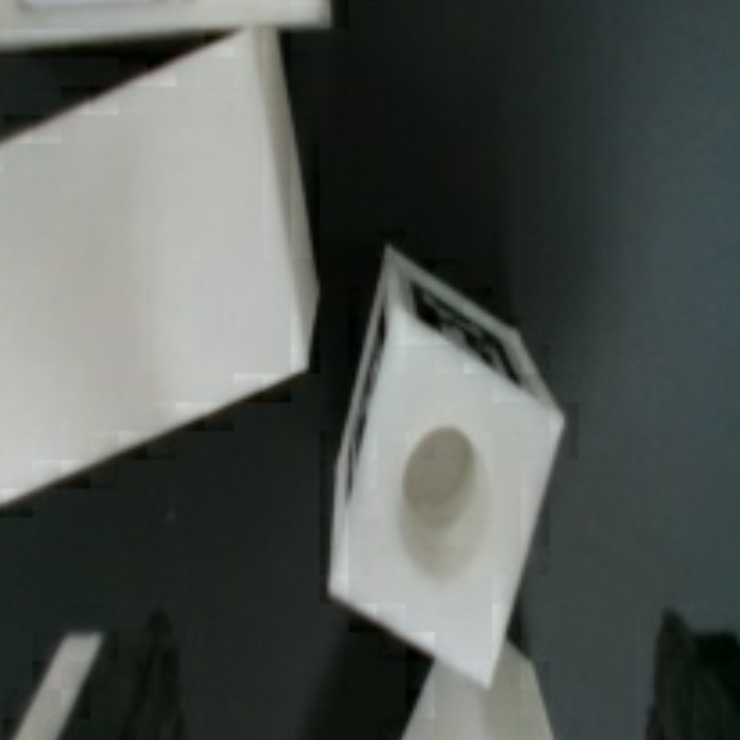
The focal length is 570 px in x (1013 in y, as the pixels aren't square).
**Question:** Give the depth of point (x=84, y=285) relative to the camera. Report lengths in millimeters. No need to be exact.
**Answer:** 89

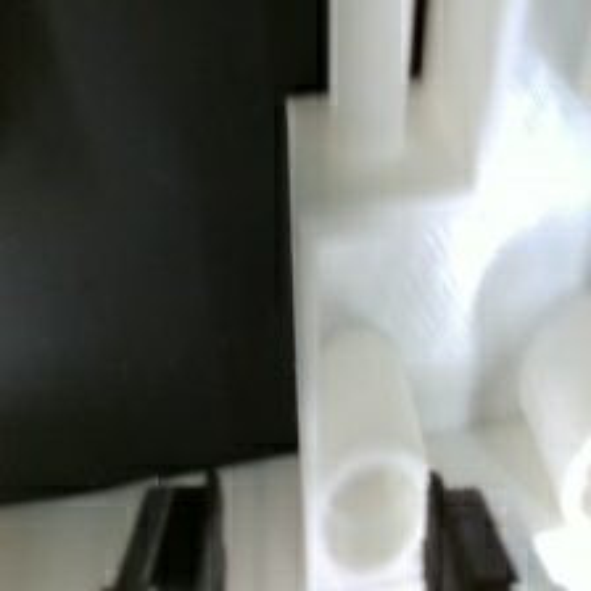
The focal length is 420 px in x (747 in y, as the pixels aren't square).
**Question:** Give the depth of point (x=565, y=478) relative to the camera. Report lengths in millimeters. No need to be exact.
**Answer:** 117

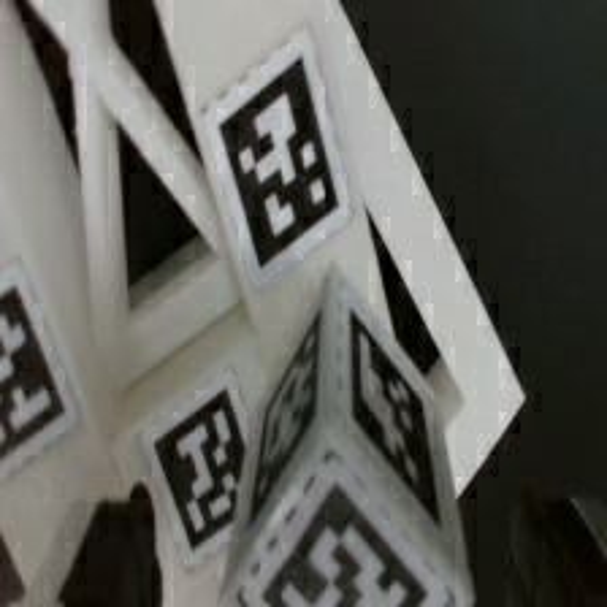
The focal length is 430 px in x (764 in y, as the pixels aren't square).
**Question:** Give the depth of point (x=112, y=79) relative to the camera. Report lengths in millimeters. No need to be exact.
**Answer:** 97

